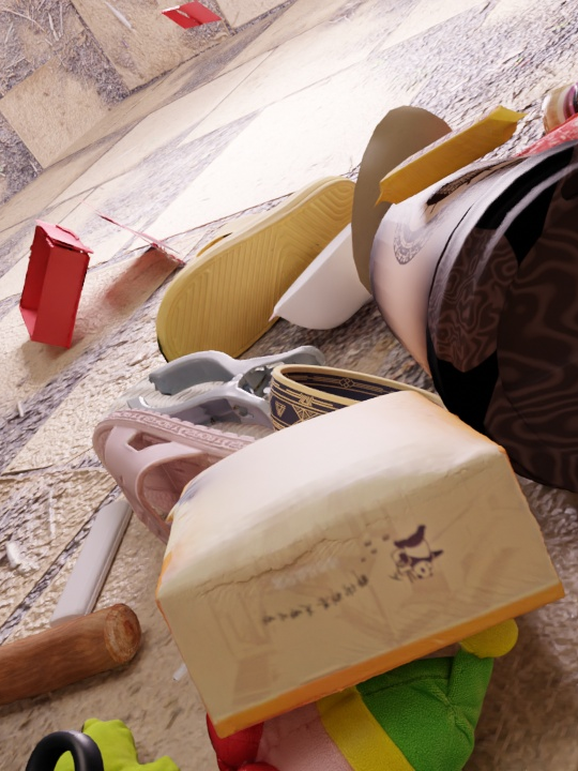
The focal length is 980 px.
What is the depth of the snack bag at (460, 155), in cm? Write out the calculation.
Opposite edges: (378, 197), (524, 114)
Actual span ≈ 9.4 cm
Span in pixels = √((524 - 378)² + (197 - 114)²) = 168 px
Distance = focal length · actual span / span in pixels = 980 · 9.4 / 168 = 54.8 cm
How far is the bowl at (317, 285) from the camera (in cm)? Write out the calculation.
Opposite edges: (351, 231), (273, 313)
Actual span ≈ 9.7 cm
Span in pixels = √((351 - 273)² + (313 - 231)²) = 113 px
Distance = focal length · actual span / span in pixels = 980 · 9.7 / 113 = 84.1 cm
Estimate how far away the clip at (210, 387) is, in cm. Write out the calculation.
Opposite edges: (119, 407), (324, 359)
Actual span ≈ 15.7 cm
Span in pixels = √((324 - 119)² + (407 - 359)²) = 211 px
Distance = focal length · actual span / span in pixels = 980 · 15.7 / 211 = 72.9 cm
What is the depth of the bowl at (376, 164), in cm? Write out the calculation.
Opposite edges: (439, 116), (358, 277)
Actual span ≈ 14.3 cm
Span in pixels = √((439 - 358)² + (277 - 116)²) = 180 px
Distance = focal length · actual span / span in pixels = 980 · 14.3 / 180 = 77.9 cm
